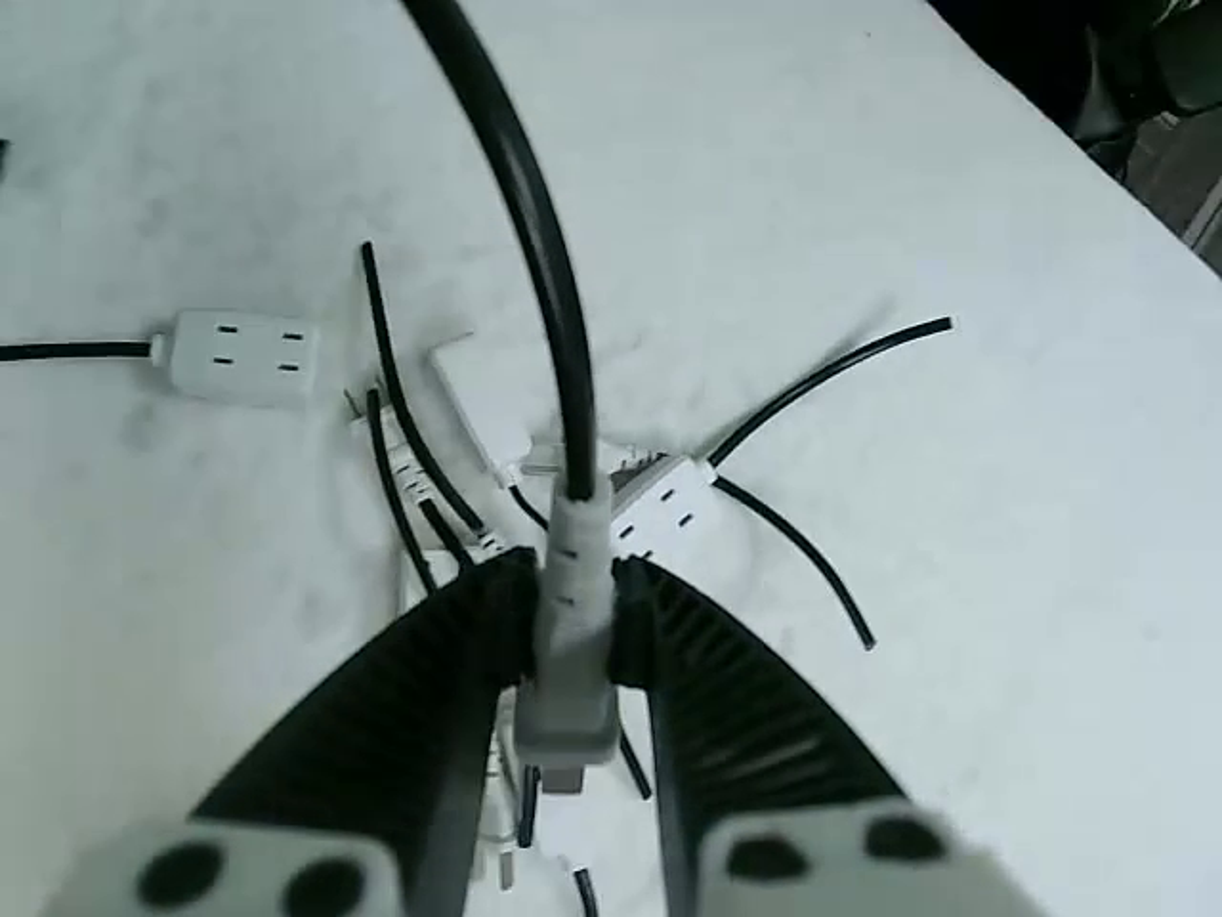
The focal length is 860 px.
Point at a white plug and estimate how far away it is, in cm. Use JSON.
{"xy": [239, 358], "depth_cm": 31.2}
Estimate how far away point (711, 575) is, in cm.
33.6
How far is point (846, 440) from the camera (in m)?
0.359
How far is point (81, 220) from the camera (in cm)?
31.0
